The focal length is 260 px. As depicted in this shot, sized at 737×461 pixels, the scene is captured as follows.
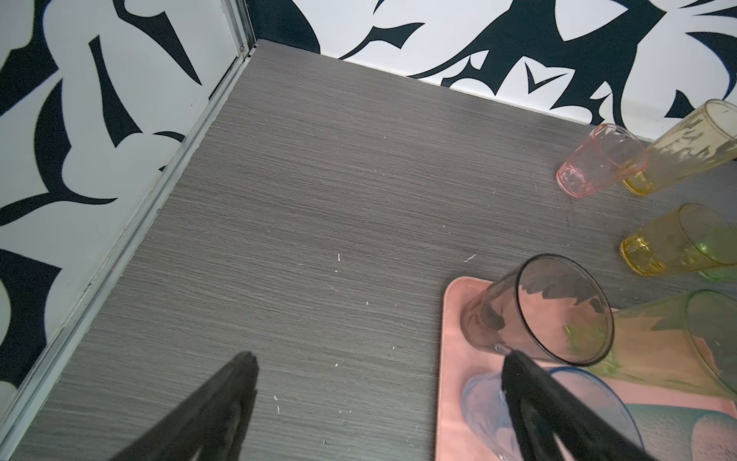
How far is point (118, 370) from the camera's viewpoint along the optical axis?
26.7 cm

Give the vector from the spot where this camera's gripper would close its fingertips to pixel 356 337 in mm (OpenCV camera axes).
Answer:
(-25, 81, 216)

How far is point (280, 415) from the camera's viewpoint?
0.27 m

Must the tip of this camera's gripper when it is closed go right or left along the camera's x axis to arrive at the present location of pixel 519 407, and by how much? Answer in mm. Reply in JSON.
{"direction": "right", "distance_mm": 44}

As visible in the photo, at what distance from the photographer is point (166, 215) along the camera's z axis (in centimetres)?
34.0

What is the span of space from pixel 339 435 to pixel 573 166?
0.48 meters

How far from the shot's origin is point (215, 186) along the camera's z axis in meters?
0.37

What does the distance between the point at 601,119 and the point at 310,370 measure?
2.378 feet

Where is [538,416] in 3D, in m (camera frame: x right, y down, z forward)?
(0.044, 0.050, 0.071)

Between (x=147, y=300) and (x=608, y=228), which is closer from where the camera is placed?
(x=147, y=300)

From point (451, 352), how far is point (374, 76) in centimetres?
47.1

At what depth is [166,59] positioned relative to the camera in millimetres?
385

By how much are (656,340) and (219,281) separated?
464 millimetres

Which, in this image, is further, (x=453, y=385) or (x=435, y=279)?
(x=435, y=279)

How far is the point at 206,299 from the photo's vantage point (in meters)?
0.30

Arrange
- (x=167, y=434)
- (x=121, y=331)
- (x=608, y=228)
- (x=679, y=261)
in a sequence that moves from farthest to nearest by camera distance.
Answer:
(x=608, y=228), (x=679, y=261), (x=121, y=331), (x=167, y=434)

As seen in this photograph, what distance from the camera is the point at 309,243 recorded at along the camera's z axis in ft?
1.15

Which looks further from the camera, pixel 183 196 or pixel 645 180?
pixel 645 180

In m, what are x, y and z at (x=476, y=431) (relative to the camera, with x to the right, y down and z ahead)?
(0.099, 0.199, 0.259)

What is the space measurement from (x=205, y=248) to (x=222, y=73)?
0.37 m

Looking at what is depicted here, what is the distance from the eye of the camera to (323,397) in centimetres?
28.1

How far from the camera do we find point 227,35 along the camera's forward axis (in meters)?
0.51

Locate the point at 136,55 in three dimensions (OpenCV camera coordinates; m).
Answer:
(-0.322, -0.204, 0.342)

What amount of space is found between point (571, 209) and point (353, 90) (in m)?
0.43

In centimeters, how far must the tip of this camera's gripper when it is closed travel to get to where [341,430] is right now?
23.9

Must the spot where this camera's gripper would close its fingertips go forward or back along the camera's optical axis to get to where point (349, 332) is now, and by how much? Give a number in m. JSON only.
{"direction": "forward", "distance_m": 0.217}

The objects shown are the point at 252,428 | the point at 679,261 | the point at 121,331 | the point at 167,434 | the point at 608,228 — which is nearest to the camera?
the point at 167,434
